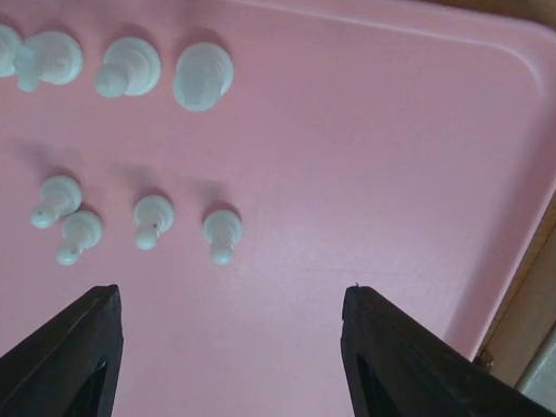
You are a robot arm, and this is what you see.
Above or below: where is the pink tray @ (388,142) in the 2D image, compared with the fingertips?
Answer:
Above.
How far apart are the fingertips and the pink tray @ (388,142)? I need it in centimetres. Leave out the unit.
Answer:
9.5
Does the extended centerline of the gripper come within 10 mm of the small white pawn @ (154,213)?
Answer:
No.
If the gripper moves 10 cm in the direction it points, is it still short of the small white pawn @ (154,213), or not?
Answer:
No.
